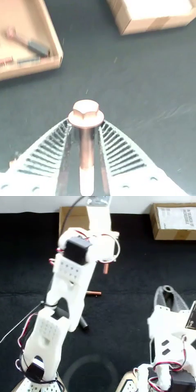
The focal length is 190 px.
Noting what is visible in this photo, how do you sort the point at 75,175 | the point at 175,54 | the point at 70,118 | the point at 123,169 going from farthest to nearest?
the point at 175,54 > the point at 75,175 > the point at 70,118 > the point at 123,169

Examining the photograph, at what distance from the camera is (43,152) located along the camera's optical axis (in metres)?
0.093

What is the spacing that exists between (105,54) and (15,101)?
0.602 ft

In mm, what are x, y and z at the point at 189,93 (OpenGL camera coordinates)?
(198, 9, -398)

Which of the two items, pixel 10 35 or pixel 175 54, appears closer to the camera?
pixel 10 35

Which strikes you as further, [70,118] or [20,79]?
[20,79]

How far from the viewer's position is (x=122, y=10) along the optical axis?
0.353 meters

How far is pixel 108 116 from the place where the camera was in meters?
0.333

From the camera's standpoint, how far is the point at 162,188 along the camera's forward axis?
0.074 m

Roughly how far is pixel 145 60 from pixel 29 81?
0.767ft

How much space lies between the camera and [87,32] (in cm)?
36.4

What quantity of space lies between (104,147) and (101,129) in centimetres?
1.6

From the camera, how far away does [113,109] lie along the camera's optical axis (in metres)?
0.340

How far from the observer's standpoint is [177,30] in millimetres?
436

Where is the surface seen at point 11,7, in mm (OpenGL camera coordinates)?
(-143, 149, -308)

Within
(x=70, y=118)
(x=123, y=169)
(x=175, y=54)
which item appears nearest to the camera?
(x=123, y=169)

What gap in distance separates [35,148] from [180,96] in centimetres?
36.0

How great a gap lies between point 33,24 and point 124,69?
18.3cm

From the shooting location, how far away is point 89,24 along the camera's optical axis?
36.9cm

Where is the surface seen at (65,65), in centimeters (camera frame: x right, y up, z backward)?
(-5.8, 5.9, -33.5)

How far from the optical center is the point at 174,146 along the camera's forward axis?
1.164ft

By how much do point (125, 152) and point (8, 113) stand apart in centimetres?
24.7
